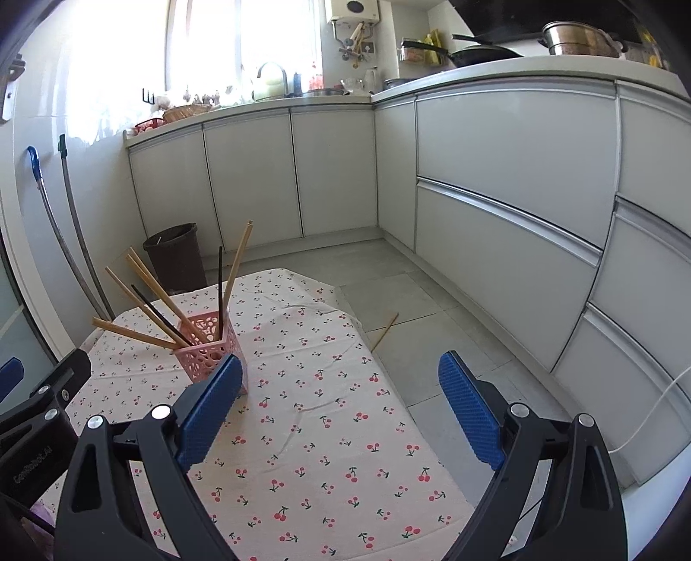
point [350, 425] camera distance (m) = 0.286
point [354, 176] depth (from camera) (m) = 1.245
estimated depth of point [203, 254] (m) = 1.221
